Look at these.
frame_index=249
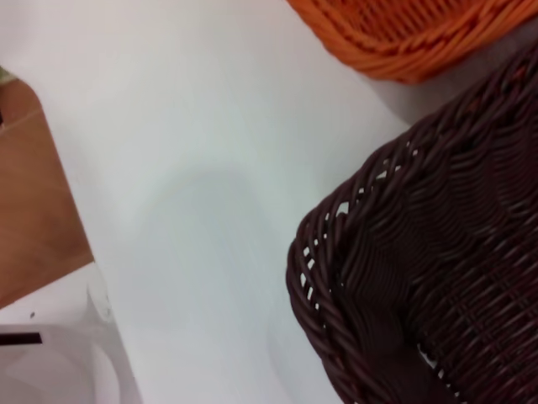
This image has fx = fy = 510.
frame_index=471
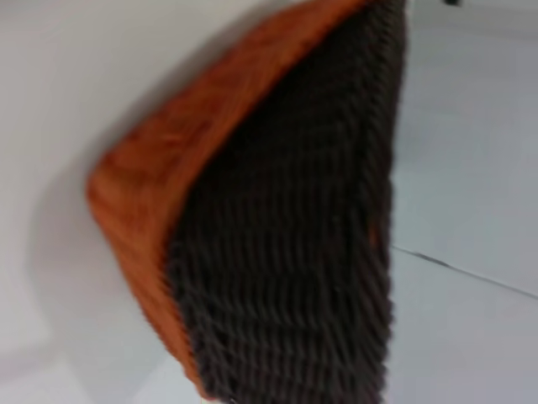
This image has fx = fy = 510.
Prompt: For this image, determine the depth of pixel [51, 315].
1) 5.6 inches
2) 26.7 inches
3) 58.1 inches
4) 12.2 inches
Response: 4)

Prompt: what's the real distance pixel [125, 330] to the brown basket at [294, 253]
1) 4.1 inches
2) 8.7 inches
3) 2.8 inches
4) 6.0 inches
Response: 2)

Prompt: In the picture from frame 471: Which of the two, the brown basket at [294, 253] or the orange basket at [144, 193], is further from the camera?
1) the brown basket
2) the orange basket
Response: 2)

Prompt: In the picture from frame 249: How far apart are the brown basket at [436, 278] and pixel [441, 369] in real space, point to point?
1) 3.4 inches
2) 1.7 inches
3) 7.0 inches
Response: 2)

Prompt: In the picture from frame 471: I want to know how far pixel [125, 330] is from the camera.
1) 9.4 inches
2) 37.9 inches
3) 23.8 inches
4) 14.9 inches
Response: 4)

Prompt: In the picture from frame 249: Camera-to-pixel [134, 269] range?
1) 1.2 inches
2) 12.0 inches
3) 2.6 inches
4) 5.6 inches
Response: 2)

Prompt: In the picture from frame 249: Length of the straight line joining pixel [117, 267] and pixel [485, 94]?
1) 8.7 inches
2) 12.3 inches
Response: 1)

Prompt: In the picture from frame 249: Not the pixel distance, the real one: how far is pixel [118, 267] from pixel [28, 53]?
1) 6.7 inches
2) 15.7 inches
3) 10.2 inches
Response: 1)

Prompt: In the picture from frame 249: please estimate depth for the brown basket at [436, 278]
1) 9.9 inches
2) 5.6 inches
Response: 1)

